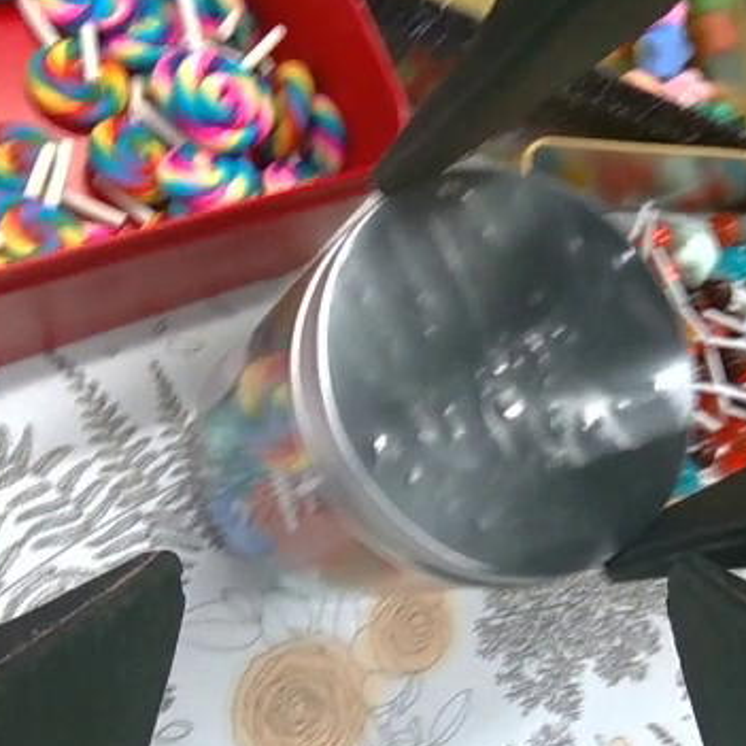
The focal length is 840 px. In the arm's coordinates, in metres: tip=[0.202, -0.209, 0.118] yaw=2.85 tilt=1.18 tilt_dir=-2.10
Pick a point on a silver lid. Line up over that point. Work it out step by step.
Silver lid: pixel (494, 373)
Spot straight below the gripper: (396, 581)
Offset right in the image: about 0.010 m
Offset up in the image: about 0.039 m
Image right, in the arm's axes = (cos(yaw), sin(yaw)) = (cos(2.85), sin(2.85)) = (-0.958, 0.287)
Image up, in the arm's axes = (-sin(yaw), cos(yaw)) = (-0.287, -0.958)
Move = offset right * image right + offset up * image up = 0.010 * (-0.958, 0.287) + 0.039 * (-0.287, -0.958) = (-0.021, -0.034) m
Target = tip + move = (0.202, -0.209) + (-0.021, -0.034) = (0.181, -0.243) m
Distance to move = sqrt((-0.021)^2 + (-0.034)^2) = 0.040 m
Lined up before the move (within 0.02 m)? 0.040 >= 0.02, so no
